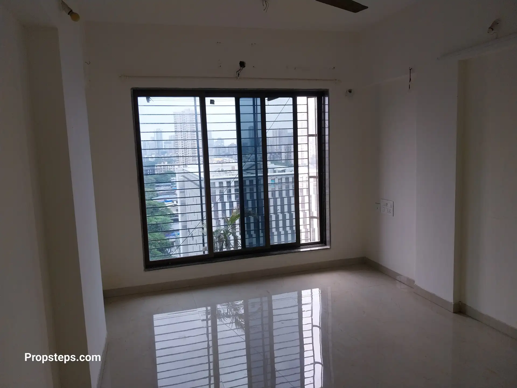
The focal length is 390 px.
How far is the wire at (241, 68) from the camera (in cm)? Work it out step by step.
Edge pixels: (242, 60), (237, 78)
Actual size ≈ 19.0 cm
Size in pixels = √((242 − 237)² + (78 − 60)²) = 19 px
Distance from the camera = focal length × actual size / size in pixels = 390 × 19.0 / 19 = 390.0 cm
